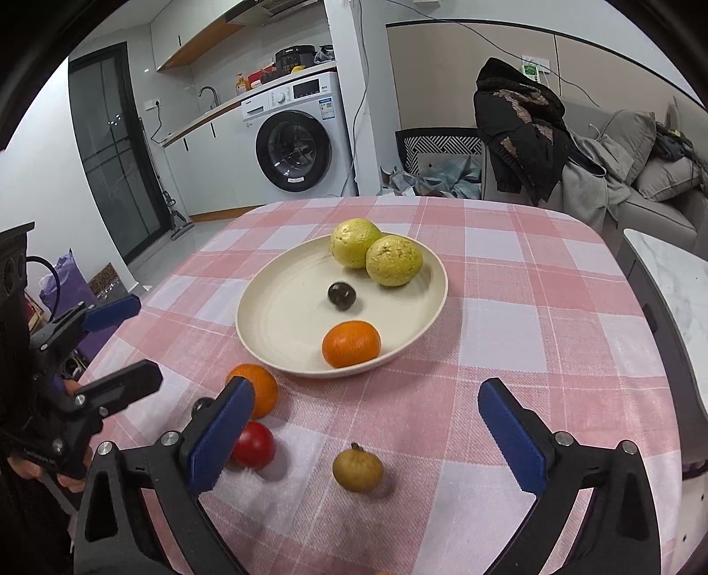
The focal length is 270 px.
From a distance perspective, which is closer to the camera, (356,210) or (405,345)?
(405,345)

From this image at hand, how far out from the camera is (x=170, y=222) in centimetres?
198.8

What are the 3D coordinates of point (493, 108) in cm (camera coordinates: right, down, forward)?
(46.0, -71.5, 70.6)

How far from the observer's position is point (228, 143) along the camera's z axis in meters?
1.46

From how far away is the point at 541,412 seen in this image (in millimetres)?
148

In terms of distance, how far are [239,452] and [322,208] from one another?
1.411ft

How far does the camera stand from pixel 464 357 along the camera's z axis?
0.20m

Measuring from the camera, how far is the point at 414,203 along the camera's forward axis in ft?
1.40

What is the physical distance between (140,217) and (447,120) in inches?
101.21

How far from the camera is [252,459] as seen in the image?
0.14 meters

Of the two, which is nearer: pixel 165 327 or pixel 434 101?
pixel 165 327

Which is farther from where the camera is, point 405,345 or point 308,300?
point 308,300

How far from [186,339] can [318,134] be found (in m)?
1.26

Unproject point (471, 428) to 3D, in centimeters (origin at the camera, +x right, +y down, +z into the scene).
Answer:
(6.8, 7.9, 15.3)

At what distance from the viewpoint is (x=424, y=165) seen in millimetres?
1621

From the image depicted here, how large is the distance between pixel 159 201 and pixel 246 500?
8.892 ft

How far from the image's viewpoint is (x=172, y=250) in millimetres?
1816
